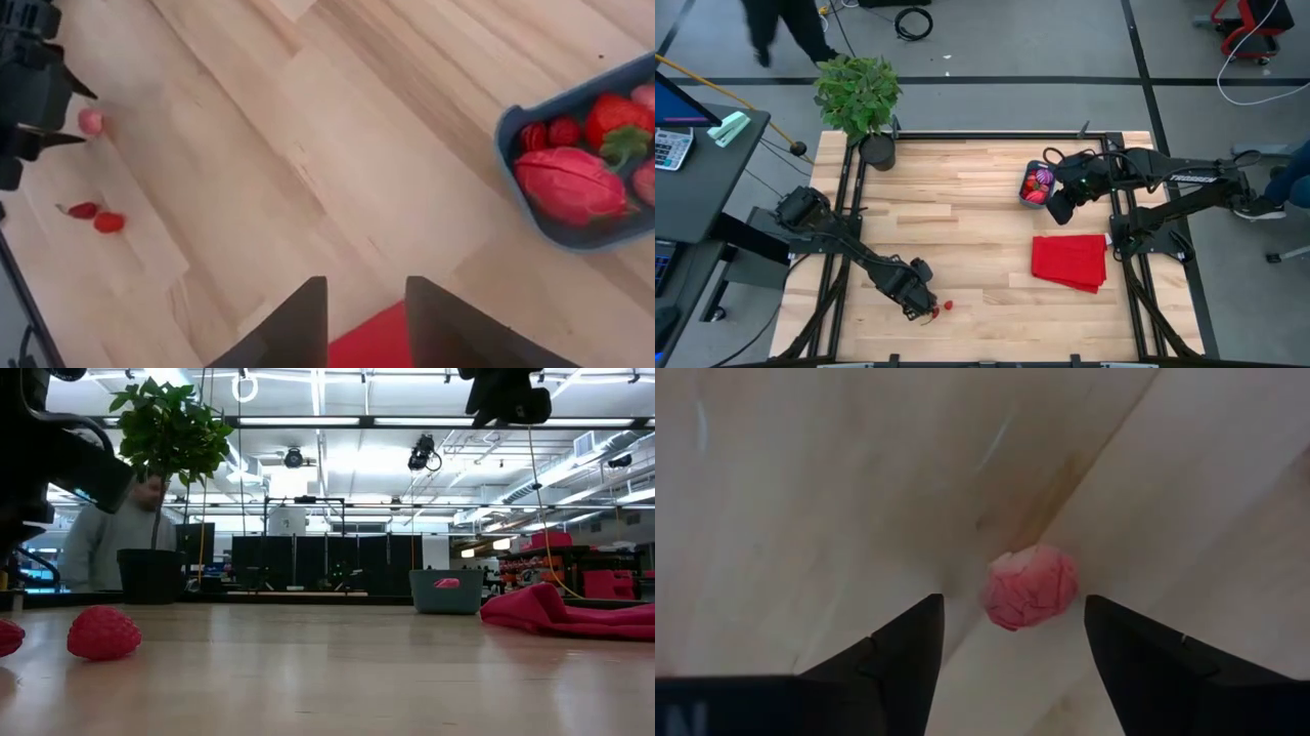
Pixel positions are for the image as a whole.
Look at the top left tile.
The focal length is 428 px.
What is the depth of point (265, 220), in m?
0.394
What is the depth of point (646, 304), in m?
0.282
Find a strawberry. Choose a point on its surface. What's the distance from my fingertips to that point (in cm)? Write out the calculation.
Where the fingertips would meet: at (373, 291), depth ≈ 10.9 cm
Strawberry: at (623, 116), depth ≈ 26.8 cm
Forward = object depth - fingertip depth = 26.8 - 10.9 = 15.9 cm
Right of the fingertips ≈ 17.4 cm
Down from the fingertips ≈ -8.3 cm
Total distance = √(forward² + right² + down²) = √(15.9² + 17.4² + (-8.3)²) = 25.0 cm
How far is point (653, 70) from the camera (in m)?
0.280
